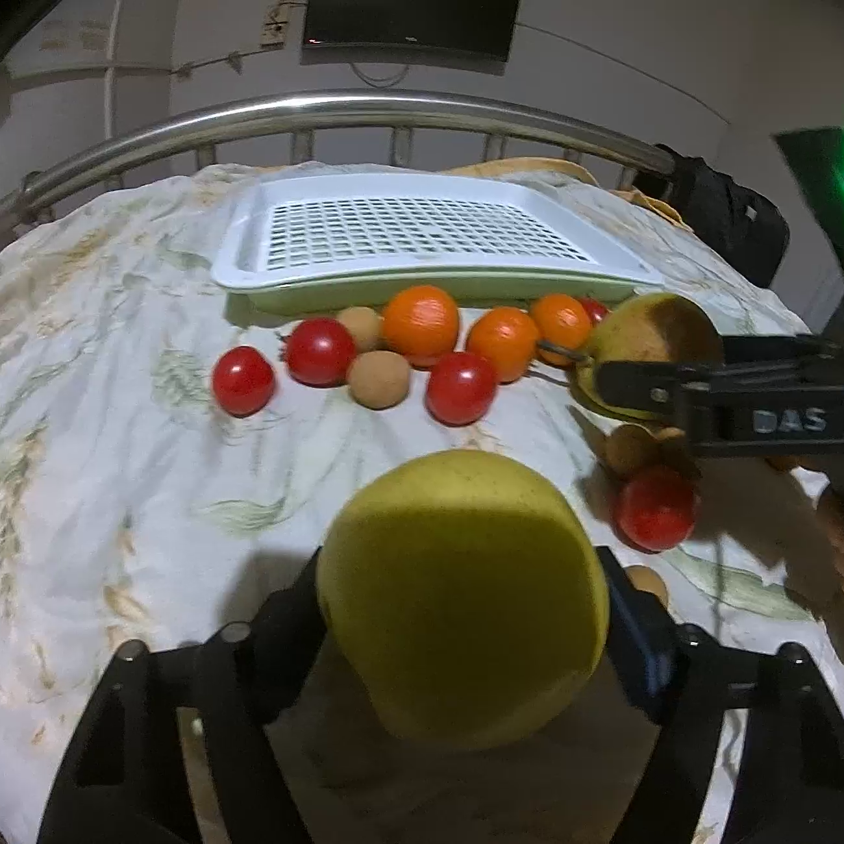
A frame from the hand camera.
Looking through the camera, the red tomato located at (461, 382) is about 0.16 metres away.
Looking through the camera, the big yellow-green pear located at (461, 587) is about 0.08 metres away.
The real width of the red tomato located at (461, 382) is roughly 0.03 metres.
